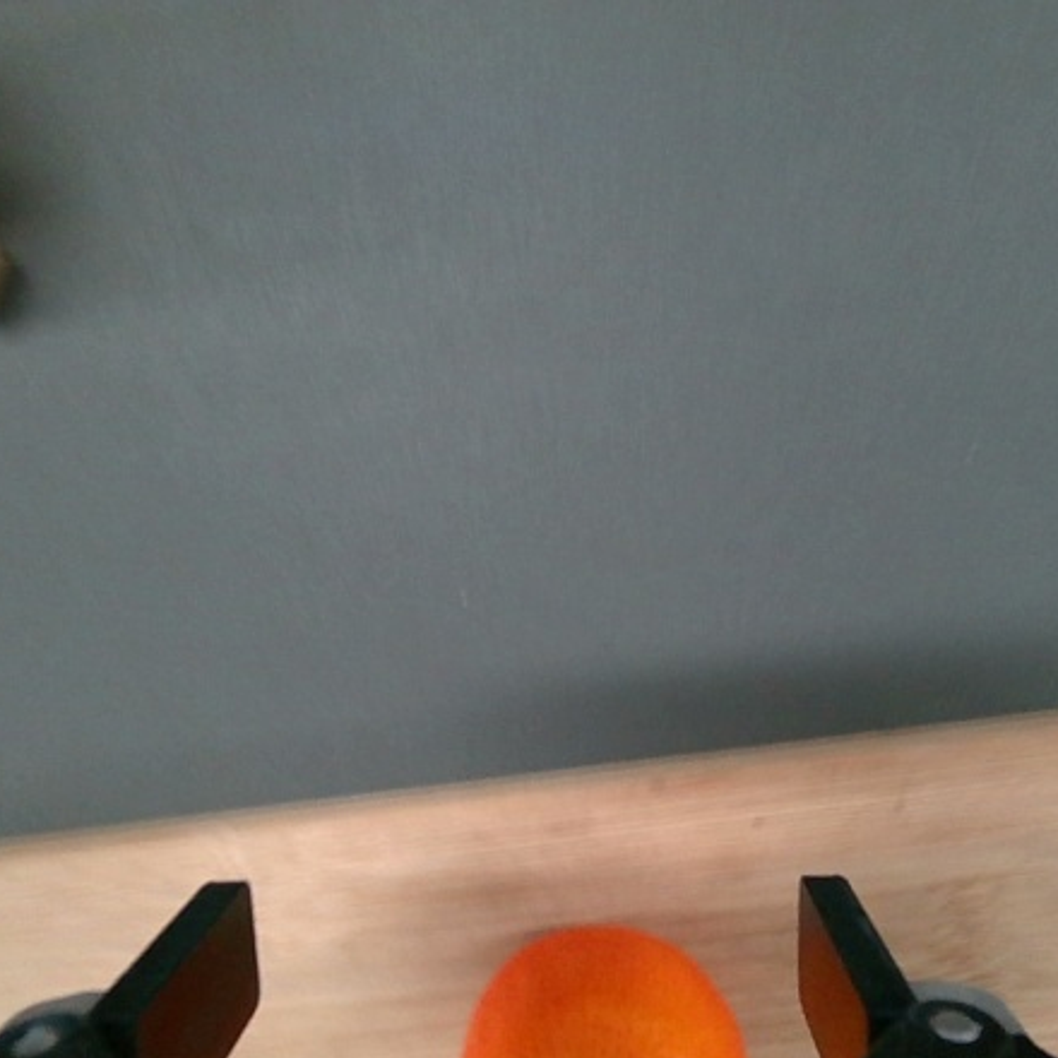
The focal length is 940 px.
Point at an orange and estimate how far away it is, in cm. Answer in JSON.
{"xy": [599, 1044], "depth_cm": 19.2}
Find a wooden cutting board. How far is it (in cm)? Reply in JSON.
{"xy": [1011, 852], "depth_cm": 23.1}
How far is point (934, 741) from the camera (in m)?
0.234
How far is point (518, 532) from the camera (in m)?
0.243
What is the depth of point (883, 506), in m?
0.240
